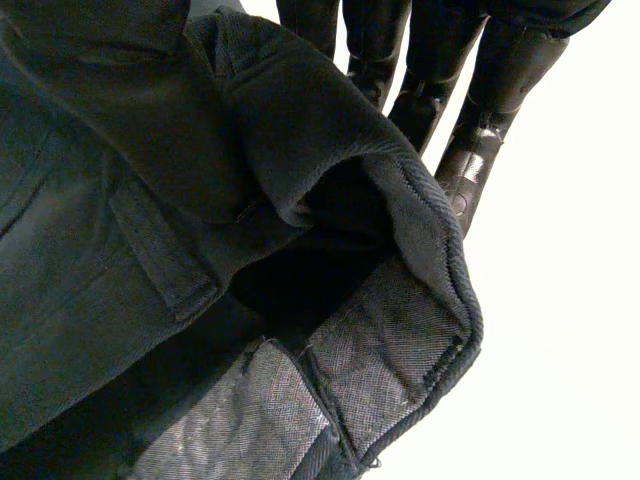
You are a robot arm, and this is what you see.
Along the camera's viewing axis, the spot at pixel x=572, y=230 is 587 mm out.
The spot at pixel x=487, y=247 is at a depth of 627 mm.
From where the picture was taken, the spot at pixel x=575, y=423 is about 576 mm away.
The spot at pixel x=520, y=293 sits 609 mm from the camera.
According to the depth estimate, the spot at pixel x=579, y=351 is 578 mm from the camera.
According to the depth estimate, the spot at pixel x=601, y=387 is 567 mm from the camera.
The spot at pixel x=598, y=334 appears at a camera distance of 570 mm.
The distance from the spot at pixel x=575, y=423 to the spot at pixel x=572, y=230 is 286 mm.
